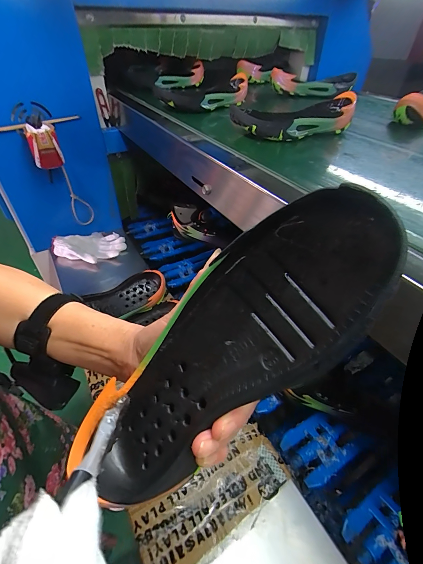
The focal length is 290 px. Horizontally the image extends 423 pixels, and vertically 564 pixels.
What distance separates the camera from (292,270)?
17.4 centimetres

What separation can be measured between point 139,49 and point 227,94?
0.945ft

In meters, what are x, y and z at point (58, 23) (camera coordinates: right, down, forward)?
(-0.352, -0.594, 0.657)

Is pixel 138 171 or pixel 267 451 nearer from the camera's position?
pixel 267 451

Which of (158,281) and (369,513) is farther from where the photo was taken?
(158,281)

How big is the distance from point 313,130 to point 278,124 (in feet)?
0.29

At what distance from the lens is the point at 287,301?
172 millimetres

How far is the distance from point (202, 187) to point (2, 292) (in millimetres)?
323

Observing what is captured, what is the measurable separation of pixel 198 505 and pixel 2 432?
294 millimetres

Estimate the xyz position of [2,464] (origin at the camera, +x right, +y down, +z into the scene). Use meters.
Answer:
(-0.206, 0.180, 0.282)

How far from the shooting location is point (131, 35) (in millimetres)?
712

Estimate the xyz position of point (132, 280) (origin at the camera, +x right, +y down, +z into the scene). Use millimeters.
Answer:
(-190, -3, 685)

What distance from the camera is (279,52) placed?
957 millimetres

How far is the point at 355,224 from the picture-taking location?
0.466ft

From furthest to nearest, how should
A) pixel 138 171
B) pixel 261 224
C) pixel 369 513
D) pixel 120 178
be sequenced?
pixel 138 171
pixel 120 178
pixel 369 513
pixel 261 224

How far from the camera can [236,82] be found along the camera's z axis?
2.319 ft

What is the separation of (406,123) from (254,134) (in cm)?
34.7

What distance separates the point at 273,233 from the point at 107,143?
0.81 m

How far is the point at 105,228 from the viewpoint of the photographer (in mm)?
941

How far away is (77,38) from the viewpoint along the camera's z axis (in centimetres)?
66.7

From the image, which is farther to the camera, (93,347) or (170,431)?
(93,347)

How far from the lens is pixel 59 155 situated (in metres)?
0.70

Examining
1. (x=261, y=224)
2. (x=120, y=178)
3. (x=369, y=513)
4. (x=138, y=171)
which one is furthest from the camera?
(x=138, y=171)
